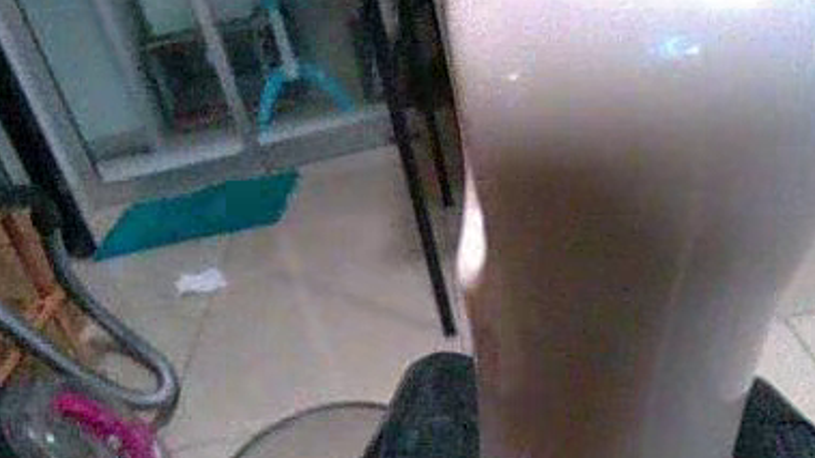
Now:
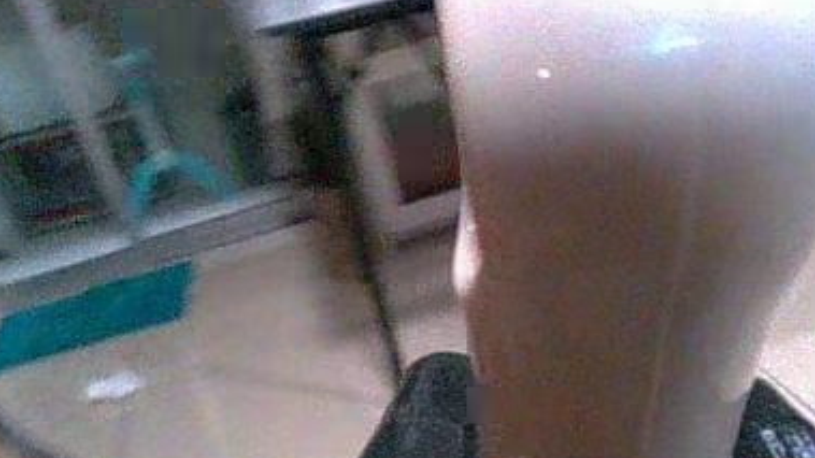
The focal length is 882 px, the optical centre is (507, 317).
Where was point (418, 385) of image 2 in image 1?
on the gripper
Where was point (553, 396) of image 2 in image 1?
on the gripper
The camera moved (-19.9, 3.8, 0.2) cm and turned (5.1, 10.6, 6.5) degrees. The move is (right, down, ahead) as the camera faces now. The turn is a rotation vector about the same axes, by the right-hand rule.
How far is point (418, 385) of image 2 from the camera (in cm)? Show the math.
Same point in image 1: it moves with the camera, so can't triangulate
Depth: about 7.4 cm
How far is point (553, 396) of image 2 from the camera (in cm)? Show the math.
Same point in image 1: it moves with the camera, so can't triangulate
Depth: about 5.6 cm
